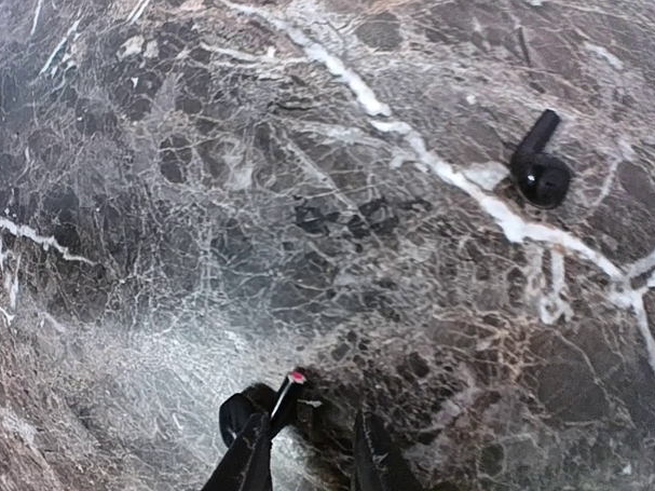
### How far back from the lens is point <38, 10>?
6.6 inches

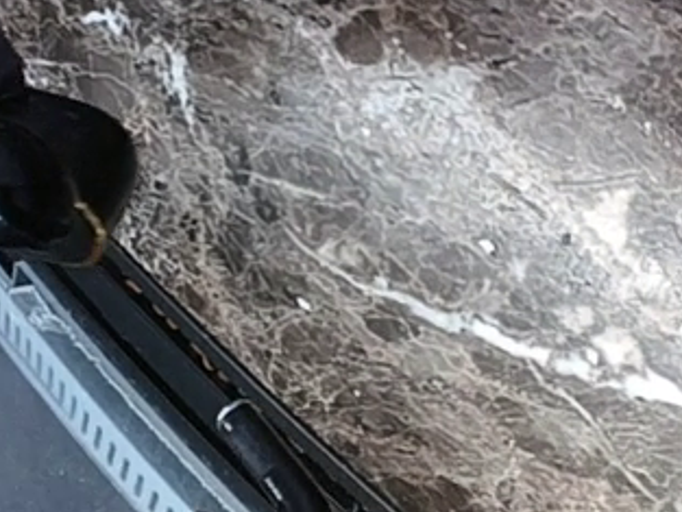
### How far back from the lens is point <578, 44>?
6.6 inches

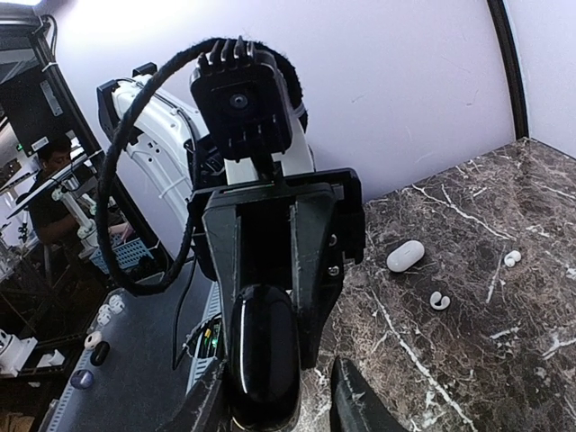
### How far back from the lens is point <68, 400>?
18.4 inches

